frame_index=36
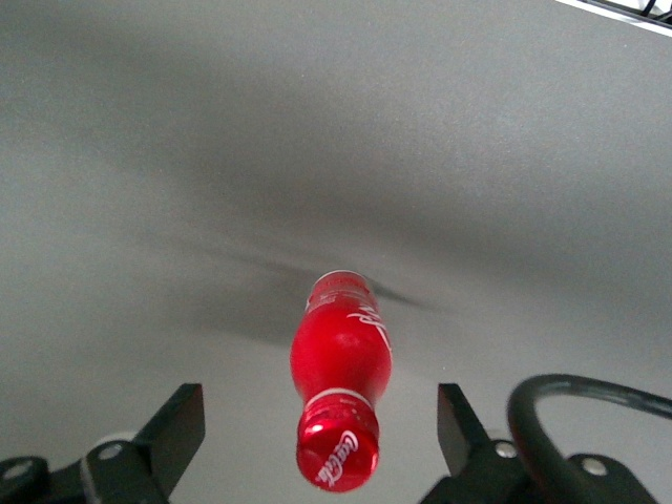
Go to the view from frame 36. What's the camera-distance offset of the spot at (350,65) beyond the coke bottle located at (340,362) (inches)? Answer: 4.6 inches
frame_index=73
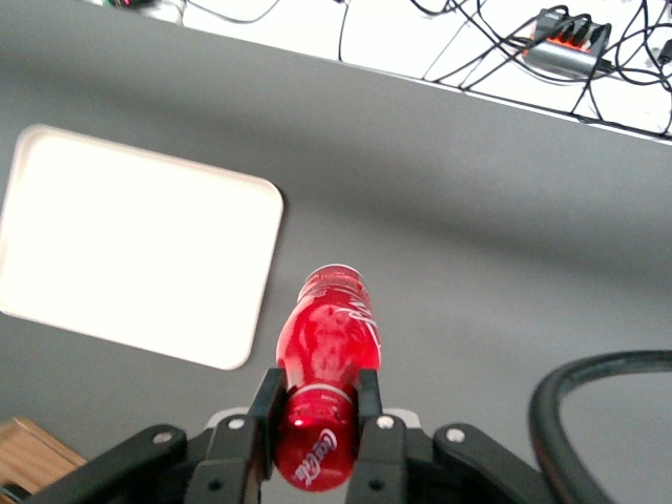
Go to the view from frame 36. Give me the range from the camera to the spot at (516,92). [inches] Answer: 11.2 inches
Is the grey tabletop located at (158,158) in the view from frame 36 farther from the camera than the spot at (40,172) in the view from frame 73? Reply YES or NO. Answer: NO
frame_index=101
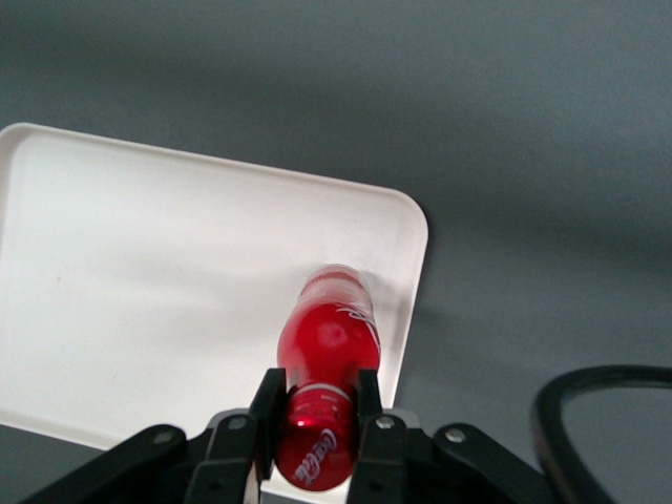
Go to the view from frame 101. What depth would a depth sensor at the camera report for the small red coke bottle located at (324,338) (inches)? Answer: 6.4 inches
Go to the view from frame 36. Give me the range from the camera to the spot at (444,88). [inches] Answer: 11.2 inches
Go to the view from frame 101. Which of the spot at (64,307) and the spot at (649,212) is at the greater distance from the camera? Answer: The spot at (64,307)
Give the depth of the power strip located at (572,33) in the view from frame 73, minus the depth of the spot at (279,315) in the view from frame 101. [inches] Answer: 7.6 inches
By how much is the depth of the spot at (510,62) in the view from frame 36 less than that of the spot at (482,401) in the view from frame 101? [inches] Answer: 1.9 inches
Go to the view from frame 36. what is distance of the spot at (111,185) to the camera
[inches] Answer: 11.6 inches
